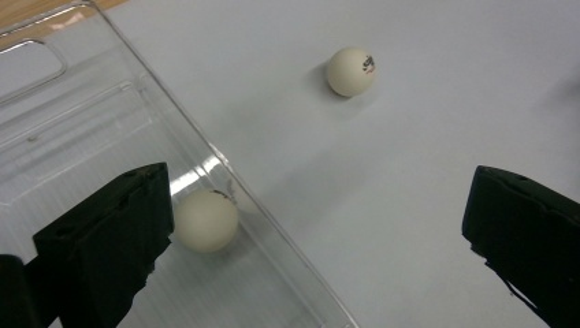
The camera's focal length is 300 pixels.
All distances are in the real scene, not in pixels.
How far do you reckon point x=339, y=84 is from point x=140, y=51? Reply in plain English. -> About 0.171 meters apart.
Give me the depth of point x=170, y=261. Reply in plain English. -> The depth is 0.198 meters.
How far does the camera sit from point x=423, y=235? Reply in plain English. -> I'd estimate 0.228 meters.
